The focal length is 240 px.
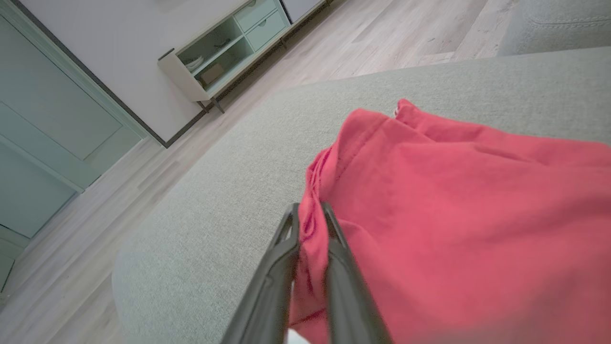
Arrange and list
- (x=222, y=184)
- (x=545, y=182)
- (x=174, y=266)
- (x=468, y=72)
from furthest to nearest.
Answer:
(x=222, y=184), (x=174, y=266), (x=468, y=72), (x=545, y=182)

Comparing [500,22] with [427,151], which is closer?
[427,151]

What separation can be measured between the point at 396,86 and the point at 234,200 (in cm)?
24.6

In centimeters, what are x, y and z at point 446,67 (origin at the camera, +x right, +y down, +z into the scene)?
(16.5, -14.5, 27.1)

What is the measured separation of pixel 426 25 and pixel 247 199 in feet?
4.942

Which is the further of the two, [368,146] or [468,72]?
[468,72]

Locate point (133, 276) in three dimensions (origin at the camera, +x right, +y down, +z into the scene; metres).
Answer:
(-0.242, 0.120, 0.323)

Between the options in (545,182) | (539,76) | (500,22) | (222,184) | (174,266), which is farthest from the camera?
(500,22)

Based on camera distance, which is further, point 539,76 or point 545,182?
point 539,76

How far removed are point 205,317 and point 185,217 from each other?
181 mm

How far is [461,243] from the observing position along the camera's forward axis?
0.113 metres

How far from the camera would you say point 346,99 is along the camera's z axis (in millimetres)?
326

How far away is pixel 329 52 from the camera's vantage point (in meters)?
1.746

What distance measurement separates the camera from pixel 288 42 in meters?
2.521

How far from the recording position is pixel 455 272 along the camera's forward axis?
11.1 centimetres

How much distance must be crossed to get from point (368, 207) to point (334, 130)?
6.56 inches

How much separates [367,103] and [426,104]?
0.075m

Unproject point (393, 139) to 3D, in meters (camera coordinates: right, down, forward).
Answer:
(0.055, -0.032, 0.146)

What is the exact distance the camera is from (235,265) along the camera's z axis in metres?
0.222

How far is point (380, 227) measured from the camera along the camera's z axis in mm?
132

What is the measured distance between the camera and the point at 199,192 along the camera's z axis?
0.378 metres

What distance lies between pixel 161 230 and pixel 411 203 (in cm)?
37.4

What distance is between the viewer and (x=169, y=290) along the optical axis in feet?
0.853
